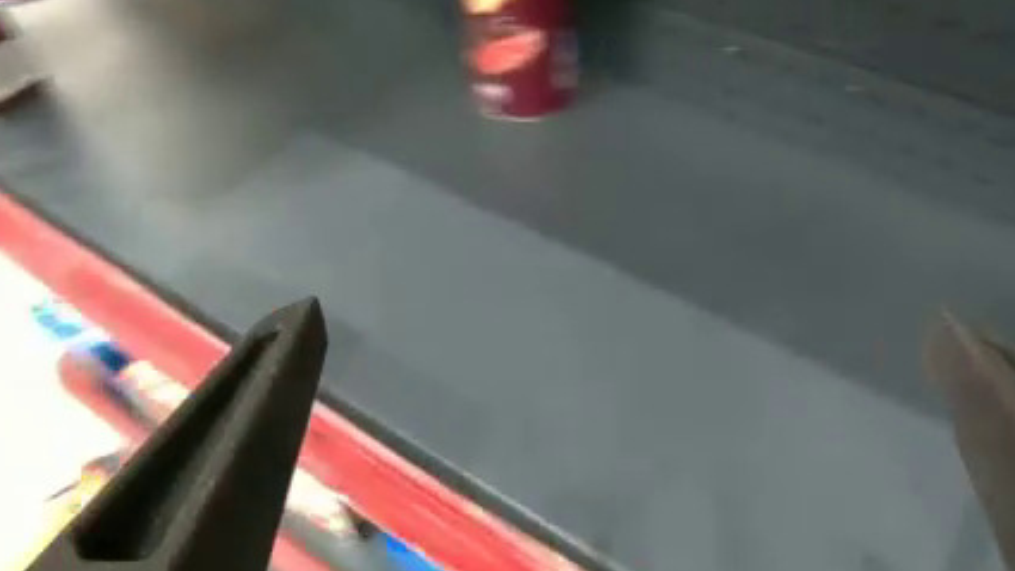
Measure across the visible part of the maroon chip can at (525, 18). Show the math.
Physical size ≈ 5.9 cm
Endpoints: (464, 24), (571, 15)
Size in the image = √((571 - 464)² + (24 - 15)²) = 107 px
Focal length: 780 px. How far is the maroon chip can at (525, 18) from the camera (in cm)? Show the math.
Depth = focal length × physical size / size in the image = 780 × 5.9 / 107 = 43.0 cm
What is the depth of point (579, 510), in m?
0.306
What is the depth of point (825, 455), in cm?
31.8
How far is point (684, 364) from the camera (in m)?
0.346
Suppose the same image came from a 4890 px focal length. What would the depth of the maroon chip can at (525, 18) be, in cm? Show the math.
Depth = focal length × physical size / size in the image = 4890 × 5.9 / 107 = 269.6 cm
